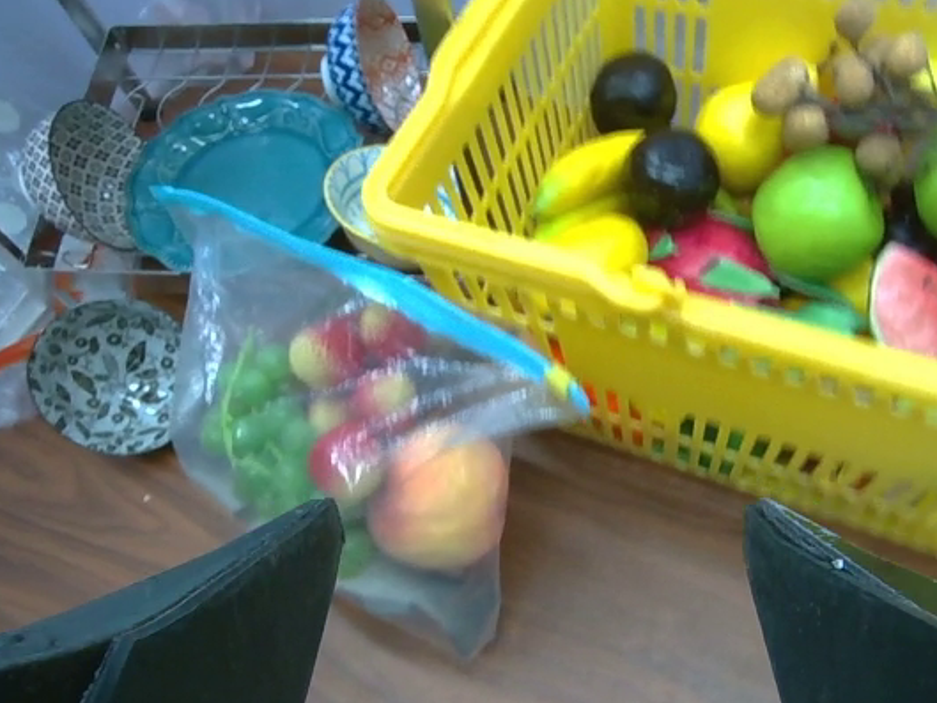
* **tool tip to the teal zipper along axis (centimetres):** 19
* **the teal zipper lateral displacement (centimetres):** 8 left
